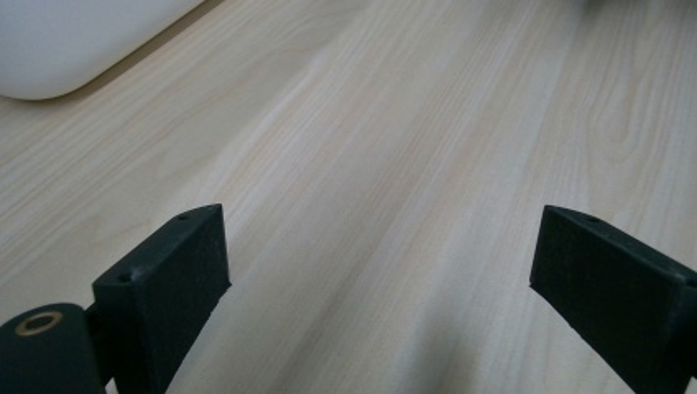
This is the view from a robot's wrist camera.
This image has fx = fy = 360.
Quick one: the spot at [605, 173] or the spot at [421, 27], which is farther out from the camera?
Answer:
It would be the spot at [421, 27].
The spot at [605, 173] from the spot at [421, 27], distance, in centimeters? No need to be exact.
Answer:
Around 13 cm.
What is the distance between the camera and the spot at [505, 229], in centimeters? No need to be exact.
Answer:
Maybe 15 cm.
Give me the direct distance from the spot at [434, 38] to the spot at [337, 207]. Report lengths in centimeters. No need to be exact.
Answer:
They're about 13 cm apart.
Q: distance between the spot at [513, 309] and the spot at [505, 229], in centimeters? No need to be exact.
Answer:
3 cm or so.
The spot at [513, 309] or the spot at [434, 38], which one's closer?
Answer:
The spot at [513, 309].
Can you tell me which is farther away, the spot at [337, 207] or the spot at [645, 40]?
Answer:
I think the spot at [645, 40].
